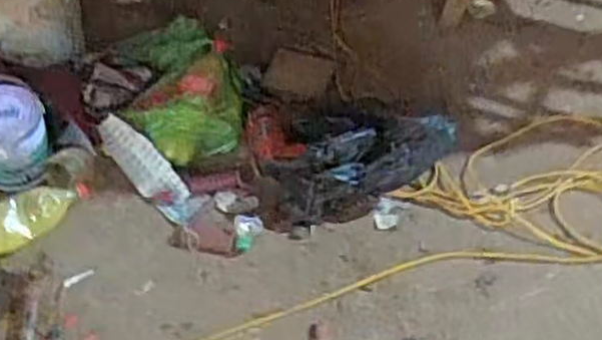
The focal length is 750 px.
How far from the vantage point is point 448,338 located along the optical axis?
153.4cm

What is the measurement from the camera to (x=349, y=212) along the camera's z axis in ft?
5.548

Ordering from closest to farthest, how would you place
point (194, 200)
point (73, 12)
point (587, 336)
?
point (587, 336) < point (194, 200) < point (73, 12)

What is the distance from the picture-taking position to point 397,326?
5.051ft

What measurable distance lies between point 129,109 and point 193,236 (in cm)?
36.5

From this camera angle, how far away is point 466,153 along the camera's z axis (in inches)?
70.96

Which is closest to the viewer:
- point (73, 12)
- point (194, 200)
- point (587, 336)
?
point (587, 336)

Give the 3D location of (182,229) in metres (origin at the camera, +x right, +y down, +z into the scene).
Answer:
(-0.264, 0.132, 1.664)

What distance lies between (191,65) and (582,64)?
103.3cm

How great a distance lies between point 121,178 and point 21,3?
47.8 centimetres

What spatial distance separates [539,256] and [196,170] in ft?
2.548

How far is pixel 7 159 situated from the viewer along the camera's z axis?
1.633m

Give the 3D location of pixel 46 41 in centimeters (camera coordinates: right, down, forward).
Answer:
(-62.3, -31.4, 179.1)

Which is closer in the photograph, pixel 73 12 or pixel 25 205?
pixel 25 205

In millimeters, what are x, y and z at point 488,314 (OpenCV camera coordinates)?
(380, 293, 1570)

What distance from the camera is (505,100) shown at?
191.9cm

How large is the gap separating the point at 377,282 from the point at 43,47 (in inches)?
38.10

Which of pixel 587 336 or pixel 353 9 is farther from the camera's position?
pixel 353 9

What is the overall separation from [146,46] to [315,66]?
44.6 centimetres

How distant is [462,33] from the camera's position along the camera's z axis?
7.040ft

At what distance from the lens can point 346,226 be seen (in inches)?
66.03

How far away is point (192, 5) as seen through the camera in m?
2.367

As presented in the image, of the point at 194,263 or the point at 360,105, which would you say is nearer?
the point at 194,263
